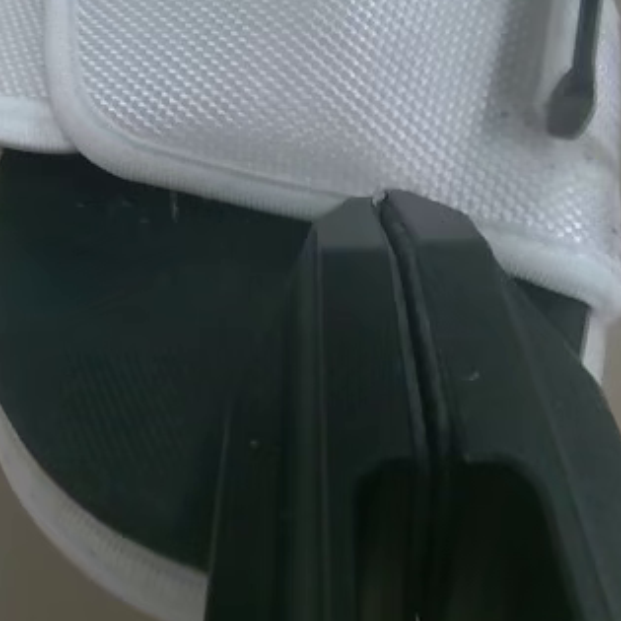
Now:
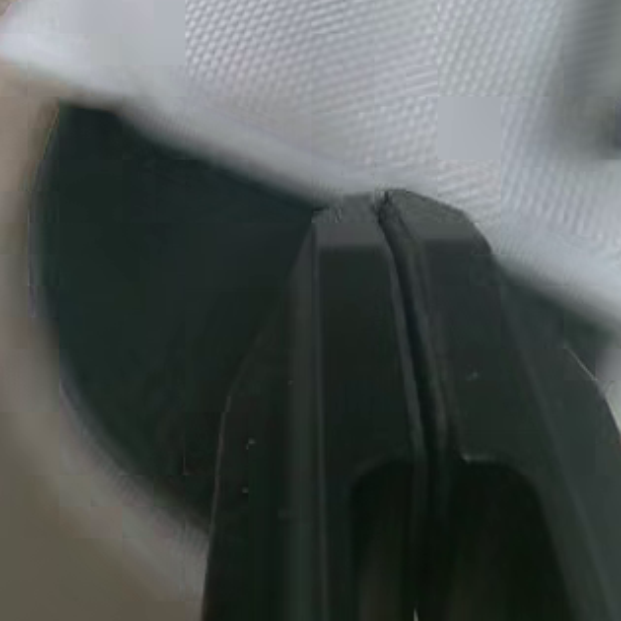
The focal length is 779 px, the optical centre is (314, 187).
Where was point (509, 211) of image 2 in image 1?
hidden
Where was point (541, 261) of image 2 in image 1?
hidden
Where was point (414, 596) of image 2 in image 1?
on the gripper
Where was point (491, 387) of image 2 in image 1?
on the gripper
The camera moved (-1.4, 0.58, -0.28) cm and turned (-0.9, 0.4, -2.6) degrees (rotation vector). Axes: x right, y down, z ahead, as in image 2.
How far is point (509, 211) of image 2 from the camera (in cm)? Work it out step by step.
Same point in image 1: hidden, so can't triangulate
Estimated depth ~ 9.7 cm
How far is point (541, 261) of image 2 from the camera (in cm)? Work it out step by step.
Same point in image 1: hidden, so can't triangulate
Estimated depth ~ 9.7 cm
